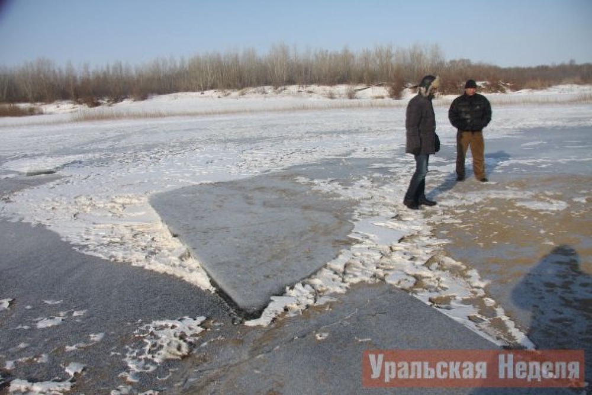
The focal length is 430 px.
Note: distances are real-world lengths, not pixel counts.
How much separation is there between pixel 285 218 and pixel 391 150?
6.49 m

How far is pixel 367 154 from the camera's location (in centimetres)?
1073

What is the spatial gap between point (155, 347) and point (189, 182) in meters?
5.68

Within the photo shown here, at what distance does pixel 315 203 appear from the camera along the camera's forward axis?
617cm

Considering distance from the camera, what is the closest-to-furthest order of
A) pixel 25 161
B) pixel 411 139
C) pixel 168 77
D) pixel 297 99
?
pixel 411 139 → pixel 25 161 → pixel 297 99 → pixel 168 77

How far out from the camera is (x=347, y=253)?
4.21 metres

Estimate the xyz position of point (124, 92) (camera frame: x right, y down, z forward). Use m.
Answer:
(-21.63, -13.26, 54.19)

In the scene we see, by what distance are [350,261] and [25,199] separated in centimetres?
631

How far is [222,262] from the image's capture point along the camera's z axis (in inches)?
161

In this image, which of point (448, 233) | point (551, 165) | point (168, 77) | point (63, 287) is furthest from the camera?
point (168, 77)

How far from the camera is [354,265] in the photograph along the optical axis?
3.93 metres

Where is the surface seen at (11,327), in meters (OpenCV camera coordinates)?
(-2.06, 0.94, 3.13)

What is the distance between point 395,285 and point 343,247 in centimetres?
93

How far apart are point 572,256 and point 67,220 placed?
611 centimetres

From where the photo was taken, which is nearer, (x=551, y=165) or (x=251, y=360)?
(x=251, y=360)

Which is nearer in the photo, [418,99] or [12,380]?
[12,380]

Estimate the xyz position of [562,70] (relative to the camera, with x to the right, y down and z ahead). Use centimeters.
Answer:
(4292, -2039, 6931)

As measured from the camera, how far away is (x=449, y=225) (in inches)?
195

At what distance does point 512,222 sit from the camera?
4.89 m

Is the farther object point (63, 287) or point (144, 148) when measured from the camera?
point (144, 148)

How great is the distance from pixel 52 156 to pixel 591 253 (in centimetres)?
1413

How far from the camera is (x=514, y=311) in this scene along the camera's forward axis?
3.01 metres

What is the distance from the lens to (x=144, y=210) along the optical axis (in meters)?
6.31
